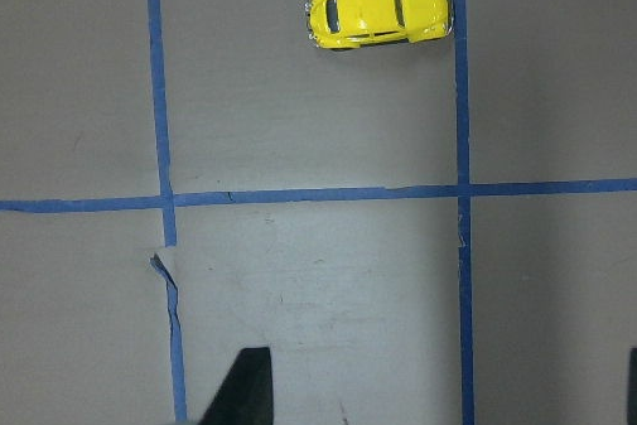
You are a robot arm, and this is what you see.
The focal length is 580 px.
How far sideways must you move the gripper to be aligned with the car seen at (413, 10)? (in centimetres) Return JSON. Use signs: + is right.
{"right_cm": -0.6}
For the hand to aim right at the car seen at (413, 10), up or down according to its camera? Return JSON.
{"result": "up"}
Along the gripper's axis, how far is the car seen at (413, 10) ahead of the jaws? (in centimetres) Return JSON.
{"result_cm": 28.7}
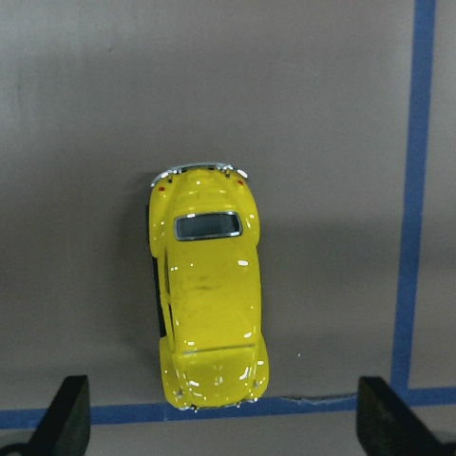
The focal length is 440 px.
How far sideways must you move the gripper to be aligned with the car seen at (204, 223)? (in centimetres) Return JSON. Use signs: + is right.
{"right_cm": -0.5}
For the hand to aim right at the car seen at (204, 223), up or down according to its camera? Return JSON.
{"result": "up"}
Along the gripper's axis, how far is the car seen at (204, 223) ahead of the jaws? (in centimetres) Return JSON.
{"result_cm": 2.0}
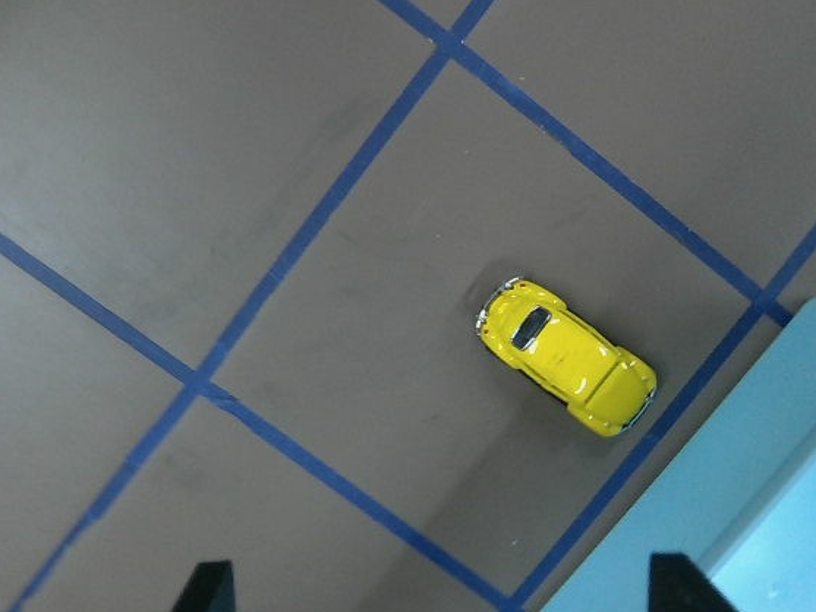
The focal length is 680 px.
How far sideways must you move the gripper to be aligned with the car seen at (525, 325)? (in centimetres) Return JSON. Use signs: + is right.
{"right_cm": 6.3}
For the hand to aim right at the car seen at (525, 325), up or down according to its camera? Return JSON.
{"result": "up"}
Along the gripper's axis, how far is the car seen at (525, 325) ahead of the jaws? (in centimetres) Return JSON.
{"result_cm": 21.9}
